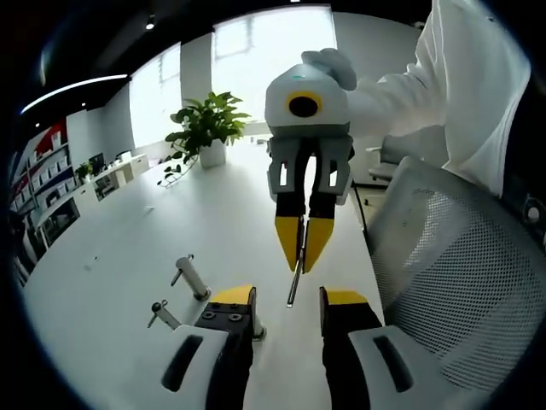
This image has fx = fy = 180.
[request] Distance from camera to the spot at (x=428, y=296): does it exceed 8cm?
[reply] yes
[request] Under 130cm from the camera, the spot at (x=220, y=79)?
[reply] no
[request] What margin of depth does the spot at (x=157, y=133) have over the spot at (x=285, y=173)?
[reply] about 250.5cm
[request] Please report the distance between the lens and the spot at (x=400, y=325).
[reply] about 16.8cm
